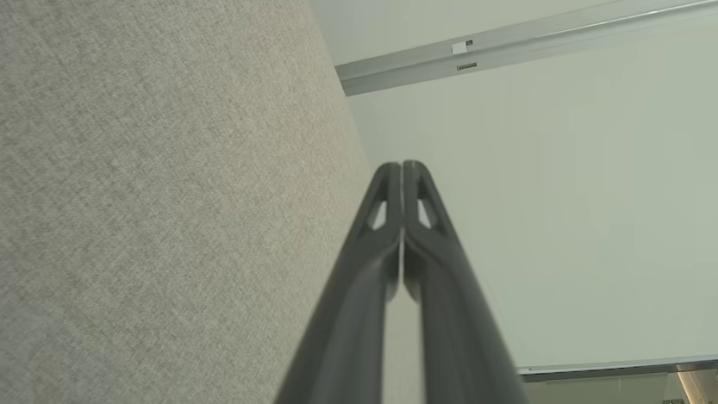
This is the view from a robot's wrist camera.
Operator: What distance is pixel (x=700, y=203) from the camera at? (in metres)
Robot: 0.824 m
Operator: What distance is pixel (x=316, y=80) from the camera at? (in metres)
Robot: 0.372 m
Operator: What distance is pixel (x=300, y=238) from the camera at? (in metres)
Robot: 0.300 m
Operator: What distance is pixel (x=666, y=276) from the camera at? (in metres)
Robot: 0.968 m
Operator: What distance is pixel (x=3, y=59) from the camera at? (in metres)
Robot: 0.135 m
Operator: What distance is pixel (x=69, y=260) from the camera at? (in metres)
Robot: 0.154 m
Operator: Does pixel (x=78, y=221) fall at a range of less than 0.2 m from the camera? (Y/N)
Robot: Y
